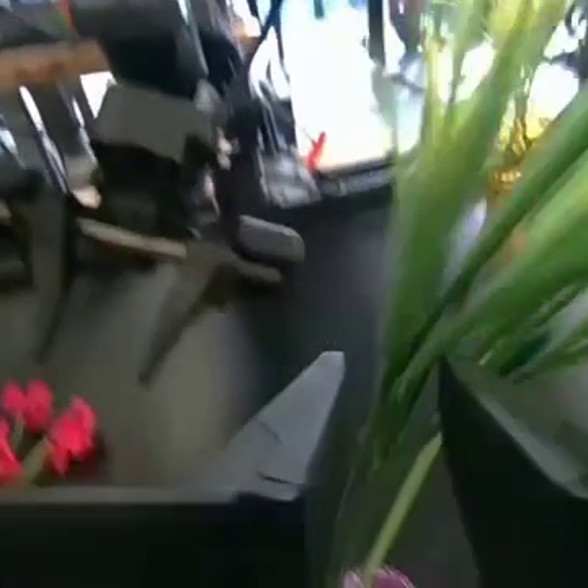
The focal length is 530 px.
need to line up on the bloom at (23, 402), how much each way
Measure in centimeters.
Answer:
23.8 centimeters left; 14.4 centimeters down
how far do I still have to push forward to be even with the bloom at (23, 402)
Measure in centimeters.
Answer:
21.7 centimeters
